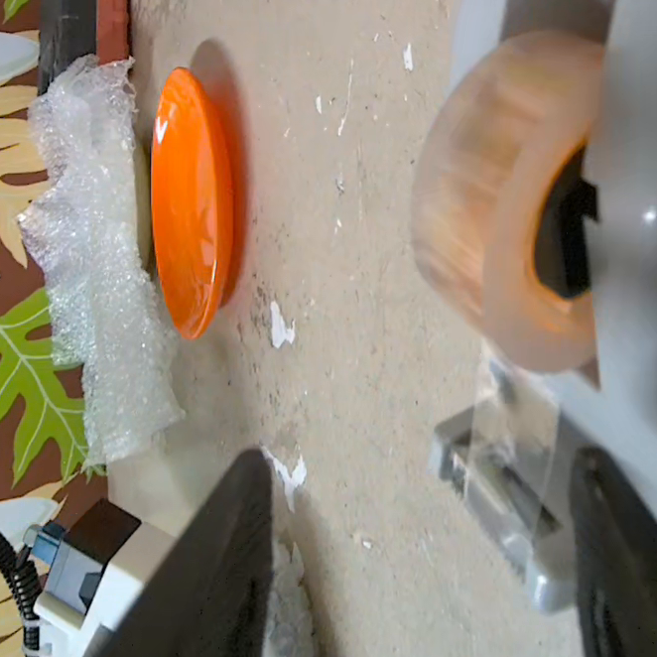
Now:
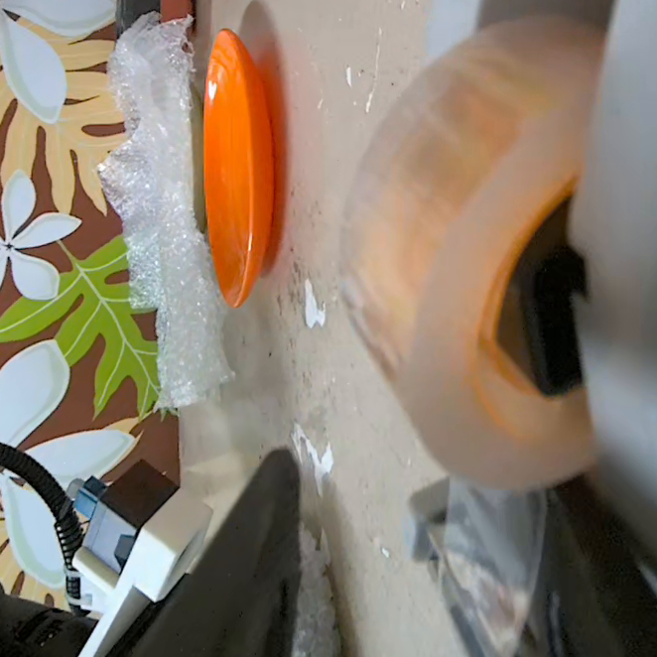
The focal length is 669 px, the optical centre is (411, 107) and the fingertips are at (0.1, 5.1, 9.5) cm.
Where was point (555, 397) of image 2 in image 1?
[571, 299]
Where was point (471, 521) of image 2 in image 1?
[496, 434]
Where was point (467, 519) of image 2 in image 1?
[492, 433]
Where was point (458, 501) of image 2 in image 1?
[483, 419]
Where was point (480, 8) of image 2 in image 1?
[503, 26]
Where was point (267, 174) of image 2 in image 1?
[228, 203]
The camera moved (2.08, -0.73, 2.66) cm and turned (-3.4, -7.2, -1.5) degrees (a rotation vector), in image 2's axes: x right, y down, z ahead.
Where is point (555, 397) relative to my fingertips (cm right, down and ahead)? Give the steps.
In image 1: (571, 299)
Lens distortion: small
With the camera's turn undone = (571, 299) rotated by (3.4, 7.2, 1.5) degrees = (655, 268)
Shift in y = 268 - 397 = -129 px
Pixels from centre = 268 - 107 = 161 px
Depth = (focal length * move down - pixels from centre * move ahead) / shift = (669 * (-0.73) - 161 * 2.66) / (-129) = (-488.37 - 428.26) / (-129) = -916.63 / (-129) = 7.1 cm
Right of the camera: about 1.5 cm
Down from the camera: about 2.9 cm
From the fingertips = (right, down, depth) - fingertips = (1.5, 2.9, 7.1) - (0.1, 5.1, 9.5) = (1.4, -2.2, -2.4) cm
Would the fingertips close on that exact spot? no
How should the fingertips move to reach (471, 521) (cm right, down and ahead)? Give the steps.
In image 1: (496, 434)
Lens distortion: small
With the camera's turn undone = (496, 434) rotated by (3.4, 7.2, 1.5) degrees = (572, 396)
Shift in y = 396 - 521 = -125 px
Pixels from centre = 396 - 107 = 289 px
Depth = (focal length * move down - pixels from centre * move ahead) / shift = (669 * (-0.73) - 289 * 2.66) / (-125) = (-488.37 - 768.74) / (-125) = -1257.11 / (-125) = 10.1 cm
Right of the camera: about 0.9 cm
Down from the camera: about 5.8 cm
From the fingertips = (right, down, depth) - fingertips = (0.9, 5.8, 10.1) - (0.1, 5.1, 9.5) = (0.8, 0.7, 0.6) cm
Would the fingertips close on that exact spot? yes
